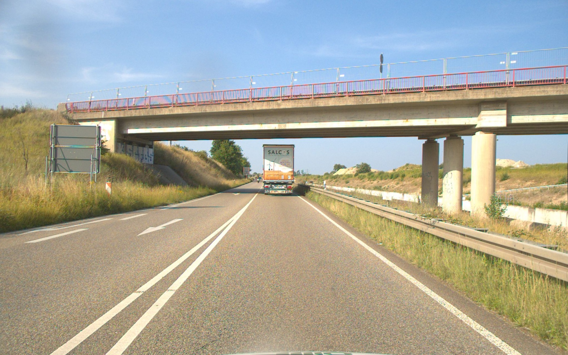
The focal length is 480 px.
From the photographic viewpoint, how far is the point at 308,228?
582 inches

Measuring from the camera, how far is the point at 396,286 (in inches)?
273

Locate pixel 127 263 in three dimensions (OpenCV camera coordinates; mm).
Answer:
(-2802, 1477, 8300)

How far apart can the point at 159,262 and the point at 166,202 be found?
65.1 feet

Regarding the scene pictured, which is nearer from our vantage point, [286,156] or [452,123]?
[452,123]

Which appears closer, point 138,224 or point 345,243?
point 345,243

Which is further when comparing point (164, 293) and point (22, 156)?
point (22, 156)

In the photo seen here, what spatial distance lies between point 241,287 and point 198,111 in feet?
104

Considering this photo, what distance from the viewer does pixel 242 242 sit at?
11420 millimetres

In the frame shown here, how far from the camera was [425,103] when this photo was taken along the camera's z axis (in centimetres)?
2987

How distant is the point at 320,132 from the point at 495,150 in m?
14.5

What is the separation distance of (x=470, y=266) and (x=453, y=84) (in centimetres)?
2378

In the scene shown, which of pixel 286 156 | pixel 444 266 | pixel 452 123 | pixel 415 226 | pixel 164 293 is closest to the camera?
pixel 164 293

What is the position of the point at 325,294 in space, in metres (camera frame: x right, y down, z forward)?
(0.49, 1.50, 6.28)

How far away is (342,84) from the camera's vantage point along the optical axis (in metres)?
31.7

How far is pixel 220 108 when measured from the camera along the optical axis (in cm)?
3621

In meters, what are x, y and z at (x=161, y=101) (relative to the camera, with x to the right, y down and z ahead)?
(-10.48, -5.76, 39.22)

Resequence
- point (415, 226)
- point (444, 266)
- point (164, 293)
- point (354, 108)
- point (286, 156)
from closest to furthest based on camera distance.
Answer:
point (164, 293) → point (444, 266) → point (415, 226) → point (354, 108) → point (286, 156)

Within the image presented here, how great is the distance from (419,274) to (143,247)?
19.3ft

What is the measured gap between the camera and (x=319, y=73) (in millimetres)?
32950

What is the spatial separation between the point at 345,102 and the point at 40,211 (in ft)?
68.0

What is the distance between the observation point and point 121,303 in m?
5.66

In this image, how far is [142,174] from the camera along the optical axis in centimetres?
3743
